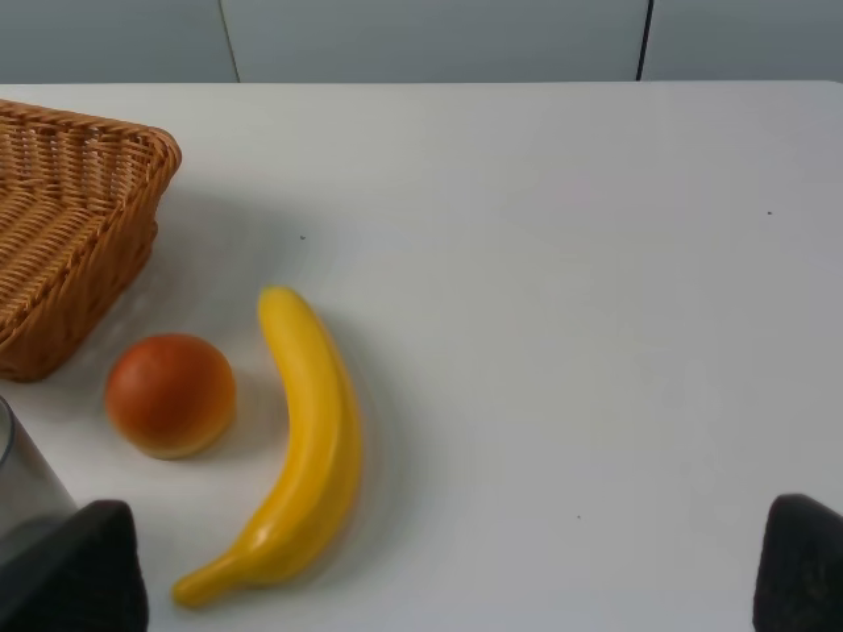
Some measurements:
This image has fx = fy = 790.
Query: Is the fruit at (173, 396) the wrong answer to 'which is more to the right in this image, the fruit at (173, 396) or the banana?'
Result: Yes
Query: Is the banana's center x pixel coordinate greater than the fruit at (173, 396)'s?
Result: Yes
